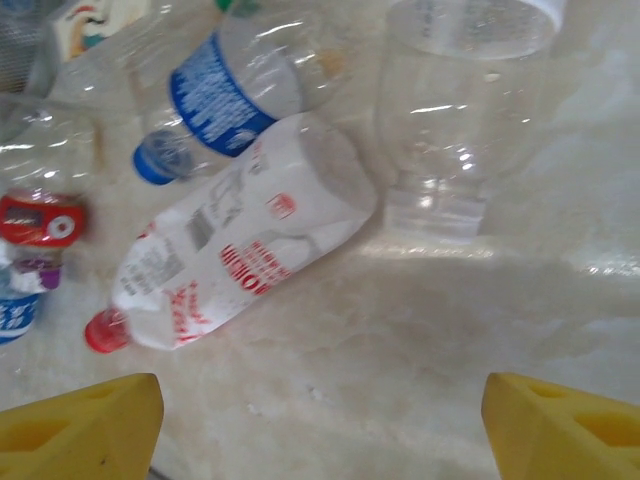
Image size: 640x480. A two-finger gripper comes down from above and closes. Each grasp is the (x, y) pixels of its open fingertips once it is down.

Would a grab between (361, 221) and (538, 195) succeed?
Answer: No

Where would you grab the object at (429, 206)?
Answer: [[425, 259], [450, 159]]

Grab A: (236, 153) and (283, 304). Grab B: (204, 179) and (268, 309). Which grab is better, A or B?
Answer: B

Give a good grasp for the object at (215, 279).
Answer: [[203, 181], [263, 312]]

